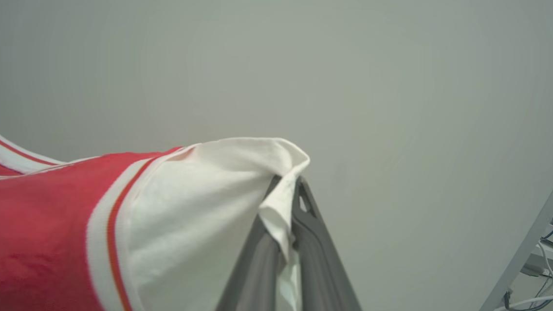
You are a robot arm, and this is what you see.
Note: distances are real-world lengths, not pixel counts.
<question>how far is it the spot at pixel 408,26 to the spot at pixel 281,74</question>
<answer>0.174 meters</answer>
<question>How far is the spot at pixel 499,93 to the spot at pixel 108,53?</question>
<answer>0.549 meters</answer>
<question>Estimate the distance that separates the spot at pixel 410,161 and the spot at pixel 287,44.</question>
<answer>0.236 meters</answer>
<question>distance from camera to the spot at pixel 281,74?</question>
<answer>0.329 meters</answer>
